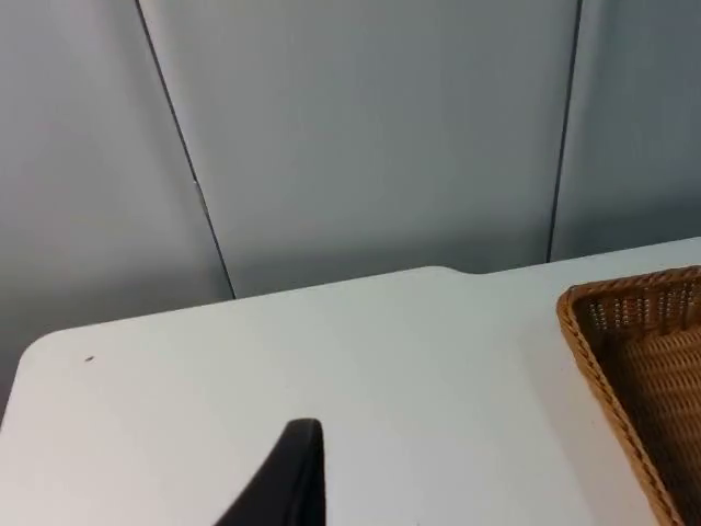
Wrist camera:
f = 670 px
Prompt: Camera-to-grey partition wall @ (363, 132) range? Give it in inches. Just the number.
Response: 27.9

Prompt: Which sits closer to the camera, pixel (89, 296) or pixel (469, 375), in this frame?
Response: pixel (469, 375)

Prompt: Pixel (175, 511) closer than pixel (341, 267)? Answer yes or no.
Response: Yes.

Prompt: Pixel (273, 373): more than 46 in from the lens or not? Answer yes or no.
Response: No.

